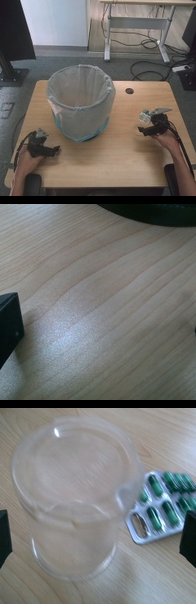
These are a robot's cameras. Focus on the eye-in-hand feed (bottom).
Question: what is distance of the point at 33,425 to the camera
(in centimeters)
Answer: It's roughly 19.5 cm from the lens.

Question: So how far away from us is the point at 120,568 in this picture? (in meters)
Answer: 0.139 m.

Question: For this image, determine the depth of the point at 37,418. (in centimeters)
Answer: It's 20.2 cm away.

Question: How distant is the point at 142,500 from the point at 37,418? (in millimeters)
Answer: Roughly 154 mm in a straight line.

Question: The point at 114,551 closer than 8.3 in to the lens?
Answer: Yes

